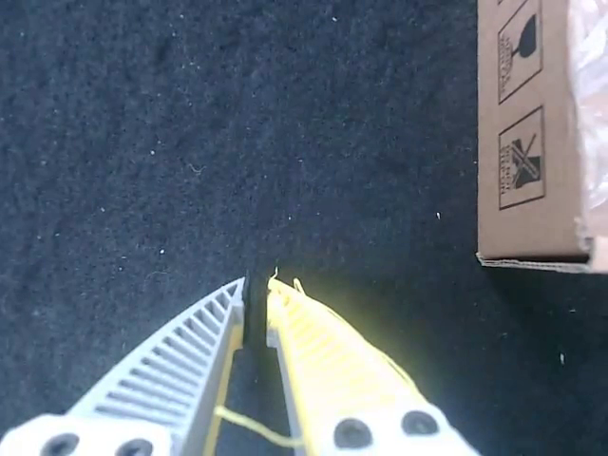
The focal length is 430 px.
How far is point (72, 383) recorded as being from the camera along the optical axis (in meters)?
0.141

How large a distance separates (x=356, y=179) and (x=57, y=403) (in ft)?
0.405

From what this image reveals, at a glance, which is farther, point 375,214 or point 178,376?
point 375,214

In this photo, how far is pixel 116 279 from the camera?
143 mm

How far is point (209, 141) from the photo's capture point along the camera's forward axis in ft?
0.493

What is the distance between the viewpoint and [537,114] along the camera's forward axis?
0.352 ft

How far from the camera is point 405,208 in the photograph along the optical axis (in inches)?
5.78

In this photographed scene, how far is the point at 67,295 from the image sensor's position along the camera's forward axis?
143mm

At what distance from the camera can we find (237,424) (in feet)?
0.446

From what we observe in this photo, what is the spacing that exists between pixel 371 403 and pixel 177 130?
0.112m

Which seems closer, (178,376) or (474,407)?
(178,376)

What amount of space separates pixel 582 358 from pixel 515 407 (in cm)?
2.7

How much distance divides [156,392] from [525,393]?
0.117m

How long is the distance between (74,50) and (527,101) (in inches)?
5.99

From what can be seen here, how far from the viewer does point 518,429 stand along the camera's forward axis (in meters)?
0.139

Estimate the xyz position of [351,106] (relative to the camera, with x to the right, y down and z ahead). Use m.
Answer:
(0.021, -0.040, 0.151)

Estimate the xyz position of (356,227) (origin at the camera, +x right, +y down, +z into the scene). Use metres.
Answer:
(0.021, 0.002, 0.144)

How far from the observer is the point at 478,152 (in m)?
0.146

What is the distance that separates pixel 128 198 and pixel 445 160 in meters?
0.107

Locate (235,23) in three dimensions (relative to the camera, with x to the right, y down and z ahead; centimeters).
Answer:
(-2.1, -7.2, 15.6)
